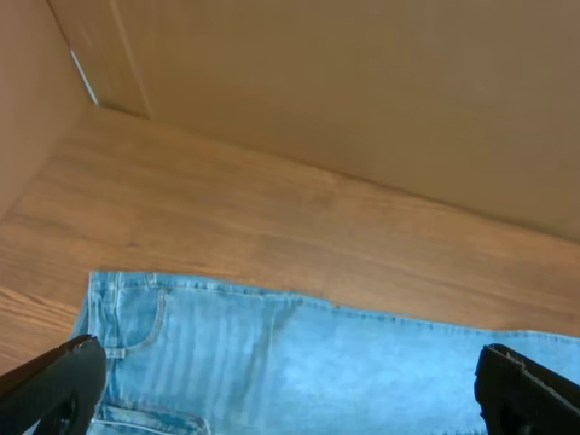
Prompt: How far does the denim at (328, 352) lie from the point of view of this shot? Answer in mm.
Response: 584

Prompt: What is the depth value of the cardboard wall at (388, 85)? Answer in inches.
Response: 21.8

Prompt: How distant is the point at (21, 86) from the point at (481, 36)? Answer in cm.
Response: 63.5

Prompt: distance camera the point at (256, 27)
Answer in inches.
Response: 20.6

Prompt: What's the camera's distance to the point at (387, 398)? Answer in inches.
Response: 22.1

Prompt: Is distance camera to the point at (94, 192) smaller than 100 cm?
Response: yes

